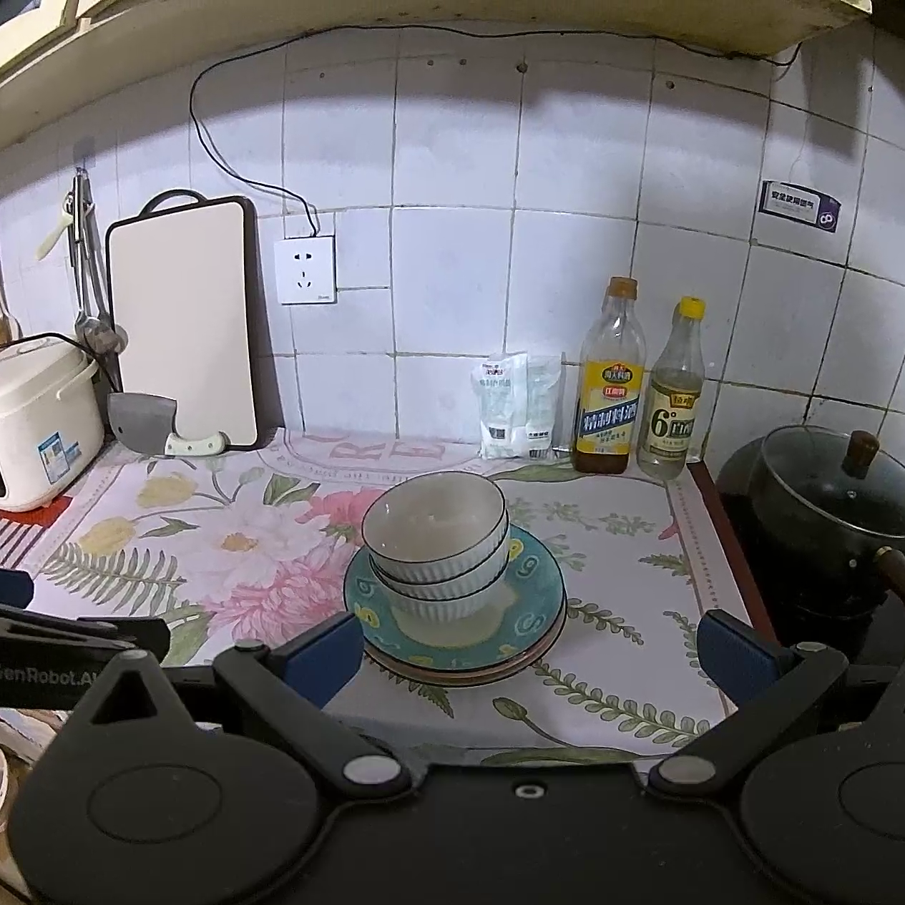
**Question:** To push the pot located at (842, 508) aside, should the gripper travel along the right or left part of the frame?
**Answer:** Right.

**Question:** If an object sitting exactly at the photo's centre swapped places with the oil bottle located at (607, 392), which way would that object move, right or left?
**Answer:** Right.

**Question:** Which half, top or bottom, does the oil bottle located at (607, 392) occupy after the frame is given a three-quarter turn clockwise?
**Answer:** Top.

